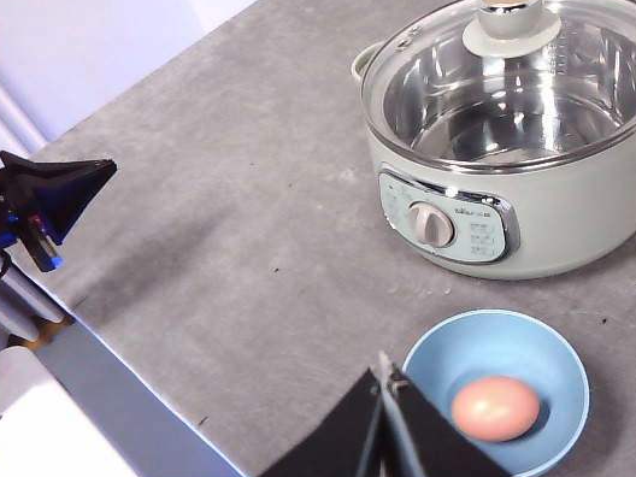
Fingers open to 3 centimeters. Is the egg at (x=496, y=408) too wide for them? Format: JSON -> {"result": true}
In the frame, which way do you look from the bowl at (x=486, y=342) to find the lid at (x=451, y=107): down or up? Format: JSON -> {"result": "up"}
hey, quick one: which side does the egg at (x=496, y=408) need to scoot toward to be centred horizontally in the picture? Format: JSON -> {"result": "left"}
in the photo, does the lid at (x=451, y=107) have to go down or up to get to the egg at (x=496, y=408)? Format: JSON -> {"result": "down"}
